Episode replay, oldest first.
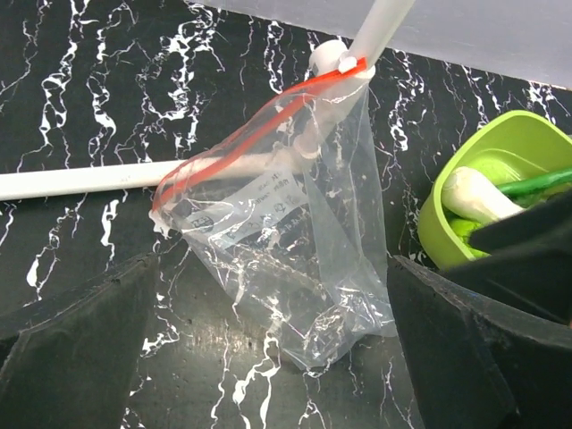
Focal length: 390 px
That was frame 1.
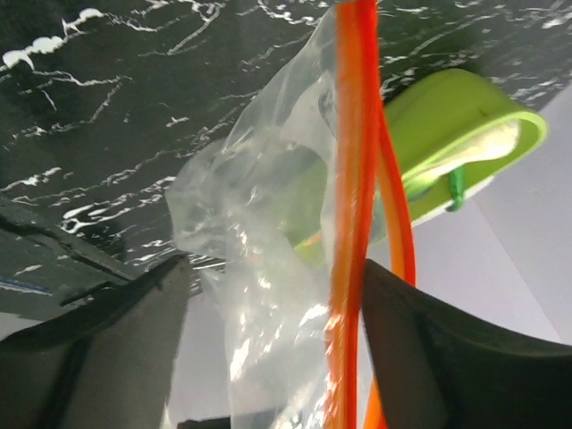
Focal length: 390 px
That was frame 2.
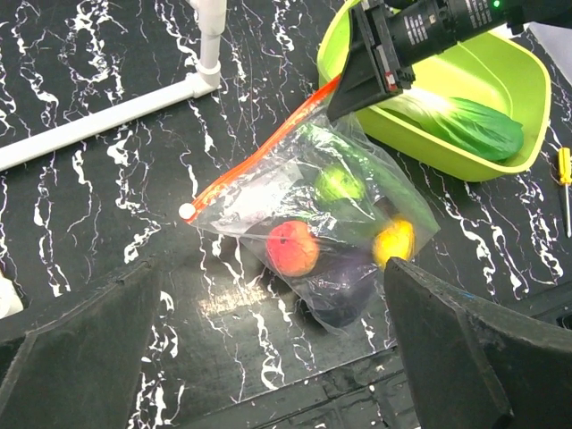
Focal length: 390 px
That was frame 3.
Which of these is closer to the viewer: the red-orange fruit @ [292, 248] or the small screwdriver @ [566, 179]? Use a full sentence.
Depth-wise, of the red-orange fruit @ [292, 248] and the small screwdriver @ [566, 179], the nearer is the red-orange fruit.
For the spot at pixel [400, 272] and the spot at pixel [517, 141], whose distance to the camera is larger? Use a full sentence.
Of the spot at pixel [400, 272] and the spot at pixel [517, 141], the one with the larger depth is the spot at pixel [517, 141].
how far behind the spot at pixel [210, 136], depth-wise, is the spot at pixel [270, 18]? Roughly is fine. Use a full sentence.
Along the viewing axis, the spot at pixel [270, 18] lies beyond the spot at pixel [210, 136] by 12 cm.
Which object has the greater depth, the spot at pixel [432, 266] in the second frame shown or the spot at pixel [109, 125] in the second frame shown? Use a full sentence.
Comparing the spot at pixel [109, 125] in the second frame shown and the spot at pixel [432, 266] in the second frame shown, the more distant object is the spot at pixel [432, 266] in the second frame shown.
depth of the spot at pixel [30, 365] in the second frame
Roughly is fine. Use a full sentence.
Measured from the camera, the spot at pixel [30, 365] in the second frame is 5 cm away.
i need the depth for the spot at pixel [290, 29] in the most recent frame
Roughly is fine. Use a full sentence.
The photo places the spot at pixel [290, 29] in the most recent frame at a depth of 69 cm.
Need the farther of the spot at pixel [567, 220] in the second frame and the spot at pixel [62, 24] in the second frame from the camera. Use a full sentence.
Of the spot at pixel [567, 220] in the second frame and the spot at pixel [62, 24] in the second frame, the one sitting further away is the spot at pixel [567, 220] in the second frame.
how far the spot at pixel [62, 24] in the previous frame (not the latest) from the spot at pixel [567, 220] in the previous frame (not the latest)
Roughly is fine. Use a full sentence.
From the spot at pixel [62, 24] in the previous frame (not the latest) to the spot at pixel [567, 220] in the previous frame (not the latest) it is 84 cm.
